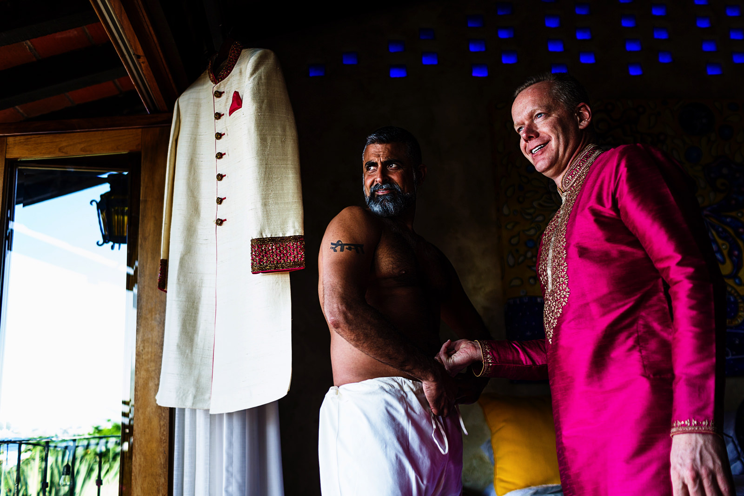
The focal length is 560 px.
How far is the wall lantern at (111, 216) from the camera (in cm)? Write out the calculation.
Edges: (112, 173), (112, 249)
True size ≈ 36.9 cm
Size in the image = 249 - 173 = 76 px
Distance = focal length * true size / size in the image = 560 * 36.9 / 76 = 271.9 cm
